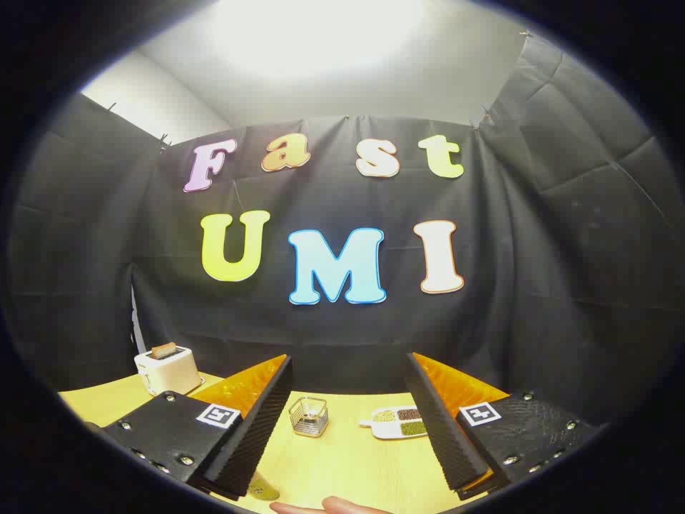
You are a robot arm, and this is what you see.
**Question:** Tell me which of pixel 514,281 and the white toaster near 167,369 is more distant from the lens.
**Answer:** pixel 514,281

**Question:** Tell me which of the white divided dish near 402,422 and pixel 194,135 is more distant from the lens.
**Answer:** pixel 194,135

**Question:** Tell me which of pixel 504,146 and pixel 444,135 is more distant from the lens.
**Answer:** pixel 444,135

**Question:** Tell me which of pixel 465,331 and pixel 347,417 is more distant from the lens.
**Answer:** pixel 465,331

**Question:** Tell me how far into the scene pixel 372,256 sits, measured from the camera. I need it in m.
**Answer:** 0.800

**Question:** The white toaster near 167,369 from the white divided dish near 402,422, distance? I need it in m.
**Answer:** 0.667

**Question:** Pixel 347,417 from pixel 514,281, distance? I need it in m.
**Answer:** 0.726

